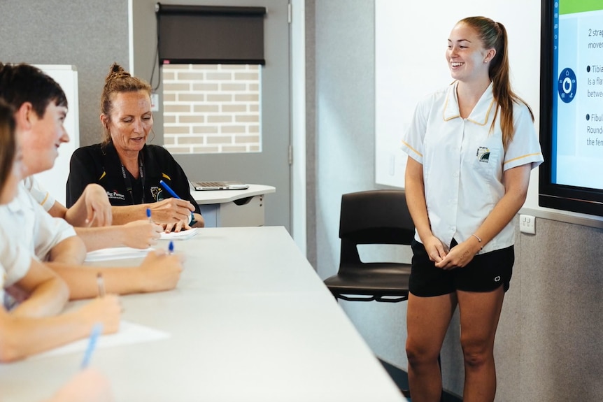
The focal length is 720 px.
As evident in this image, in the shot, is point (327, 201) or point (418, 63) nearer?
point (418, 63)

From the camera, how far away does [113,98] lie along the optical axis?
2.57 m

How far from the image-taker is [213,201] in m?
3.50

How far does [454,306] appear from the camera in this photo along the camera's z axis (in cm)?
229

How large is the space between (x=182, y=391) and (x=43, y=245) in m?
0.85

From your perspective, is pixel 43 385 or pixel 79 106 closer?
pixel 43 385

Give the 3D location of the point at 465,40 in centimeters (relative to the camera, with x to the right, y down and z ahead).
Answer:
(49, -48, 216)

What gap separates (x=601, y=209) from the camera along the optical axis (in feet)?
7.14

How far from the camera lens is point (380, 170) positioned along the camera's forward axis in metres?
3.68

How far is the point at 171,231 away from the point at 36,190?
21.8 inches

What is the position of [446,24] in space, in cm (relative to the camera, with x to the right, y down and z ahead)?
(62, -75, 305)

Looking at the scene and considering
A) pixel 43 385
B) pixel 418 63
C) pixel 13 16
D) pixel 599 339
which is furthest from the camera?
pixel 13 16

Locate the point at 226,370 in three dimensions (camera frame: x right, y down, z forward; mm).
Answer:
(-114, 260, 1103)

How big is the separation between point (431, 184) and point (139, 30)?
103 inches

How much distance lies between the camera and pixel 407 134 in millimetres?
2363

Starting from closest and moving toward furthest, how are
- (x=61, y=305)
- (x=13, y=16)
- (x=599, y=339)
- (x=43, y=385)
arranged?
(x=43, y=385), (x=61, y=305), (x=599, y=339), (x=13, y=16)

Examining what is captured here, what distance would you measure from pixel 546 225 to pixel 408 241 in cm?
71

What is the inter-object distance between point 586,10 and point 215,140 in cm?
272

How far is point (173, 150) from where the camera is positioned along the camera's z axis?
447cm

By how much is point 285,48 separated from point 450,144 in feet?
8.39

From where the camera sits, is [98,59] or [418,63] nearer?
[418,63]

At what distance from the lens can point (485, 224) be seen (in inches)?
83.7

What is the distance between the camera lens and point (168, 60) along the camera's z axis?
14.3 ft
